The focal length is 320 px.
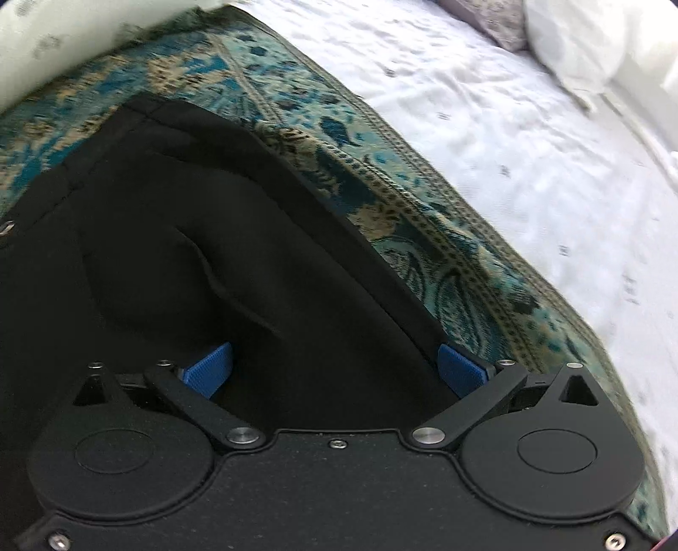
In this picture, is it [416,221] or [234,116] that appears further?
[234,116]

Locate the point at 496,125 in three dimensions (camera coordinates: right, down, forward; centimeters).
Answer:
(16.2, -14.5, 26.9)

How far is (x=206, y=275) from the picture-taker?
0.469 ft

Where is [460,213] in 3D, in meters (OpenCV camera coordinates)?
(0.082, -0.036, 0.197)

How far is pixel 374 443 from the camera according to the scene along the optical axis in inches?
2.27

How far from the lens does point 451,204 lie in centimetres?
20.0

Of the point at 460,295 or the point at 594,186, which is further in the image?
the point at 594,186

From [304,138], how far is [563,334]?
0.200m

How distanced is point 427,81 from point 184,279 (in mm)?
299

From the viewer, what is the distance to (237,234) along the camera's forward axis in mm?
152

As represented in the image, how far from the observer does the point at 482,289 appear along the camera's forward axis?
0.159m

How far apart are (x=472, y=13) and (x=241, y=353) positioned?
67.4 centimetres

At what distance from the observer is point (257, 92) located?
23.2 centimetres

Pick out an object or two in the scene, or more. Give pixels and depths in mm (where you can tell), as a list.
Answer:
- white pillow (581,38)
- black pants (211,237): 150 mm

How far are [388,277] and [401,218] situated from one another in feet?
0.135

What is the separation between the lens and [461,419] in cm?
6.3

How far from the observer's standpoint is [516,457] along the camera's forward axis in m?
0.047

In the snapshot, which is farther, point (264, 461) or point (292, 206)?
point (292, 206)
